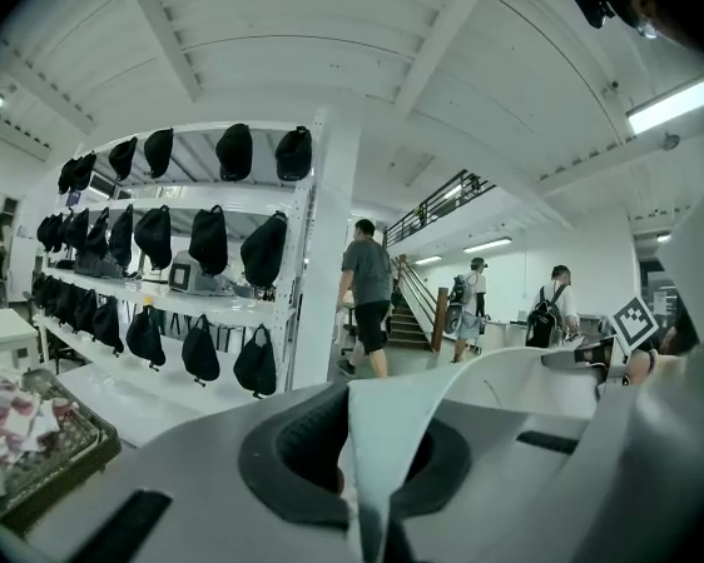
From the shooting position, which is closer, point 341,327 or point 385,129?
point 385,129

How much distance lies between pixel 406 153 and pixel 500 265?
4.189m

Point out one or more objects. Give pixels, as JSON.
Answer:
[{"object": "cloth", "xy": [396, 437]}]

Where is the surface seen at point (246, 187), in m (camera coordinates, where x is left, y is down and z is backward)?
(0.761, -0.703, -1.196)

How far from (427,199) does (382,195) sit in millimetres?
2283

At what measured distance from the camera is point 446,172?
5.267 metres

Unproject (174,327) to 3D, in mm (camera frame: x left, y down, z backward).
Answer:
(2422, 600, -1943)

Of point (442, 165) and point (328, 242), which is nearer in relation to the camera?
point (328, 242)

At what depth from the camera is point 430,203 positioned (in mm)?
4770

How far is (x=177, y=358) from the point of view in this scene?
0.803 meters

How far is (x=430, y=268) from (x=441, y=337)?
290.0cm

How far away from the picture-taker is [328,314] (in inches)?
45.88

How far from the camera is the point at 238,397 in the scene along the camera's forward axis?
2.206 ft

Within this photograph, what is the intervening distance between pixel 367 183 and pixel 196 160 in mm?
6274

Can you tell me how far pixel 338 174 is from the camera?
1.222m

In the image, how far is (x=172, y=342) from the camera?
0.976 metres

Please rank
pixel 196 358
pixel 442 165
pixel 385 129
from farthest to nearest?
pixel 442 165 > pixel 385 129 > pixel 196 358

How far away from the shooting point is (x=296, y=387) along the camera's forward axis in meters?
1.059
